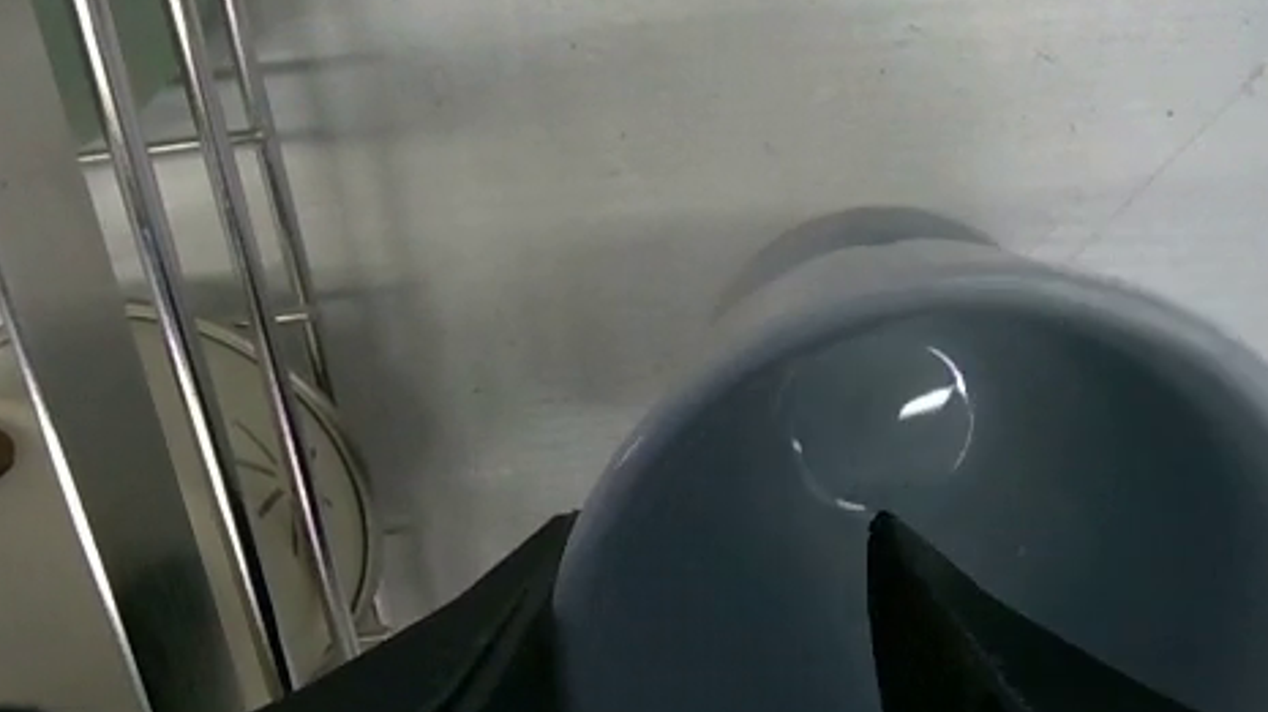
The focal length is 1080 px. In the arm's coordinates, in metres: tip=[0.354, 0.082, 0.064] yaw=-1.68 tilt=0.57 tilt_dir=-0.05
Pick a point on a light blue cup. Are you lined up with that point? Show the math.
Light blue cup: at (1100, 454)
Where the gripper would land: (729, 482)
Error right in the image ≈ 0.053 m
Error up in the image ≈ 0.007 m
Image right, in the arm's axes = (cos(yaw), sin(yaw)) = (cos(-1.68), sin(-1.68)) = (-0.109, -0.994)
Image up, in the arm's axes = (-sin(yaw), cos(yaw)) = (0.994, -0.109)
Move = error right × image right + error up × image up = 0.053 × (-0.109, -0.994) + 0.007 × (0.994, -0.109) = (0.001, -0.053) m
Goal = tip + move = (0.354, 0.082) + (0.001, -0.053) = (0.355, 0.029) m
Distance to move = √(0.001² + (-0.053)²) = 0.053 m
Lined up (within 0.02 m)? 0.053 ≥ 0.02, so no
